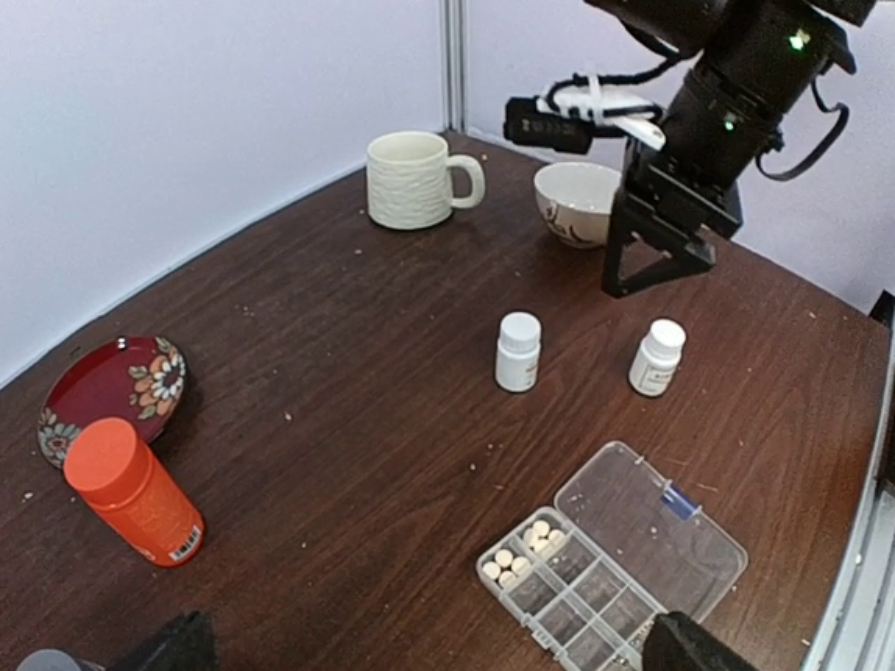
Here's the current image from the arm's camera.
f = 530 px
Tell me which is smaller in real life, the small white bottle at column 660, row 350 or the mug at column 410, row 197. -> The small white bottle
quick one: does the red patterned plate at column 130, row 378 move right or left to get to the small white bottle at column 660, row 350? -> Right
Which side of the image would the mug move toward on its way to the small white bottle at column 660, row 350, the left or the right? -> Right
